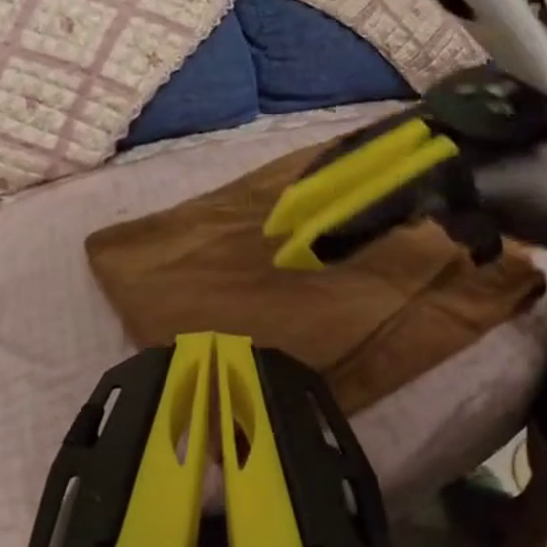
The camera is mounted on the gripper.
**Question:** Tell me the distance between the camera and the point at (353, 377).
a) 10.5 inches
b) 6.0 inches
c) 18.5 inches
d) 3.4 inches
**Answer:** c

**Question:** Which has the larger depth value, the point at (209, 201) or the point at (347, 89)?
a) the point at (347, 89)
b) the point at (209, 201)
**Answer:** a

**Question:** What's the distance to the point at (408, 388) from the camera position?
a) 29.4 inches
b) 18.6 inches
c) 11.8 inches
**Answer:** b

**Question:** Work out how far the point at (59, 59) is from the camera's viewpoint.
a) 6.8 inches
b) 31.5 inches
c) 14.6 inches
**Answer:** b

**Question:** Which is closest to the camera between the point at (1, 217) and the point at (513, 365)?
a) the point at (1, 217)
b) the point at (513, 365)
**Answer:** b

